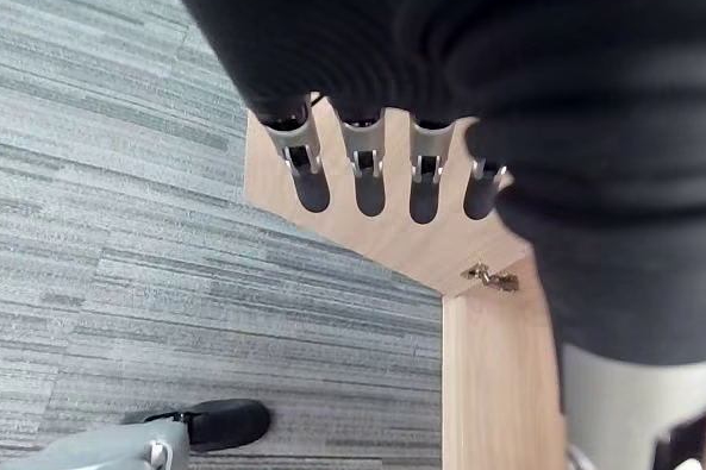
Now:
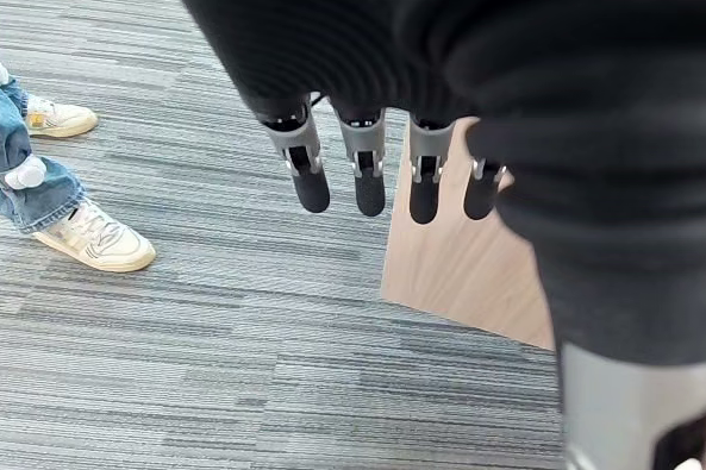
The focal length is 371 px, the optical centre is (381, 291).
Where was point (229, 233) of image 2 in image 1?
[44, 80]
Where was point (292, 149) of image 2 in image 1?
on the gripper
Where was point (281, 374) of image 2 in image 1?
[106, 271]
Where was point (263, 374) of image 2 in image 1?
[82, 268]
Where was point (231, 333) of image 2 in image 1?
[39, 213]
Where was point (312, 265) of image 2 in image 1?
[161, 145]
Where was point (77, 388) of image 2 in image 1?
out of view
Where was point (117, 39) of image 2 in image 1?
out of view
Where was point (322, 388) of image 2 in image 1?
[160, 293]
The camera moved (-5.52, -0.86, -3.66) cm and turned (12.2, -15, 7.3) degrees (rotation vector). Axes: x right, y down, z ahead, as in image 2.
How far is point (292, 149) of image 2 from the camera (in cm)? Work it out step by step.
Same point in image 1: it moves with the camera, so can't triangulate
Depth by eye ≈ 13.5 cm
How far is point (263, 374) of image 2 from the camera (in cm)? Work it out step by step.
Same point in image 1: (82, 268)
Lens distortion: small
With the camera's turn undone = (82, 268) rotated by (-12.2, 15, -7.3) degrees = (217, 373)
Parallax in x = 217 - 263 = -46 px
Pixels from centre = 217 - 381 = -164 px
Depth = (focal length × move right - pixels from centre × move ahead) / parallax = (371 × (-5.52) - (-164) × (-3.66)) / (-46) = (-2047.92 - 600.24) / (-46) = -2648.16 / (-46) = 57.6 cm
